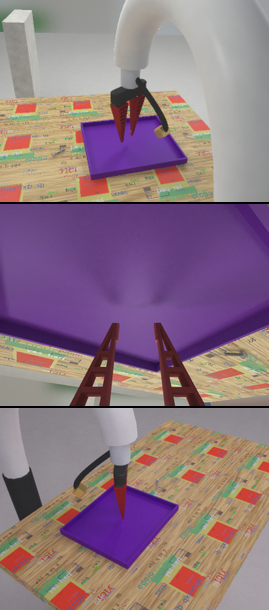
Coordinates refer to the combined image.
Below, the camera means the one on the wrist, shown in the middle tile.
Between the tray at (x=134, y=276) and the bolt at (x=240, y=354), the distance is 20.9 cm.
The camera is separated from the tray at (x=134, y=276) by 9.8 cm.
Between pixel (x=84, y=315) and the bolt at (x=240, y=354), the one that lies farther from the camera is the bolt at (x=240, y=354).
